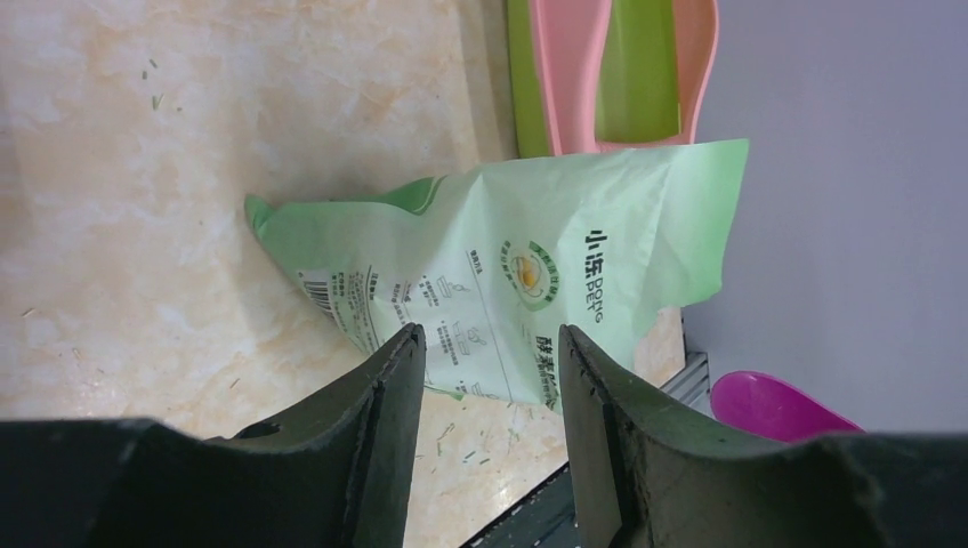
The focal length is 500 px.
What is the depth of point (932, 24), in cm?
61.5
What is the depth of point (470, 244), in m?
0.31
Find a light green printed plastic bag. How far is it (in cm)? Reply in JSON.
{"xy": [515, 248], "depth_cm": 30.2}
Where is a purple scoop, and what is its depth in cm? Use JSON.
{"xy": [757, 402], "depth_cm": 30.2}
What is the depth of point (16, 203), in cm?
27.9
